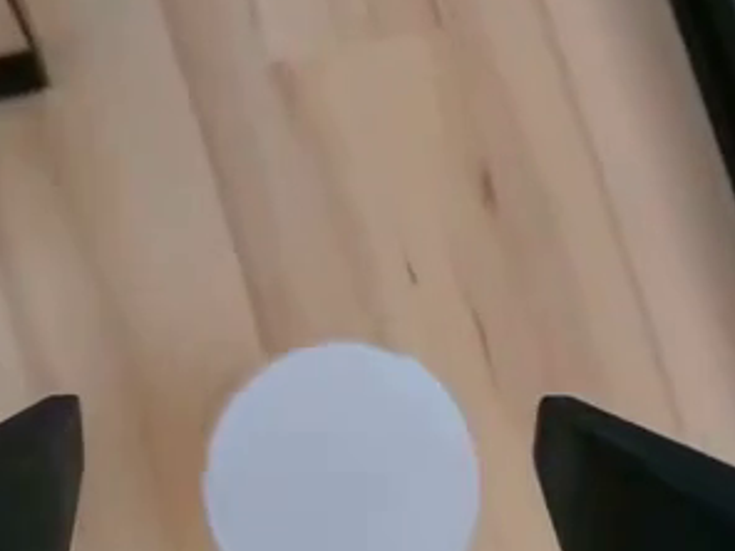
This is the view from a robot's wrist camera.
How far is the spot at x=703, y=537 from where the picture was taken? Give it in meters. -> 0.079 meters.
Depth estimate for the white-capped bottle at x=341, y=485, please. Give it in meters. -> 0.133 meters.
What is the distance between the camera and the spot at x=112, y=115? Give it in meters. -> 0.194 meters.
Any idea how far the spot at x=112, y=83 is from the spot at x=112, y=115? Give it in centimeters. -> 0.8 centimeters.
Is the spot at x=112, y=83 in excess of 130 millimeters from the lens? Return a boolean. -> True
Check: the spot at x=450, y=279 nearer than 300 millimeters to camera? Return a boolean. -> True
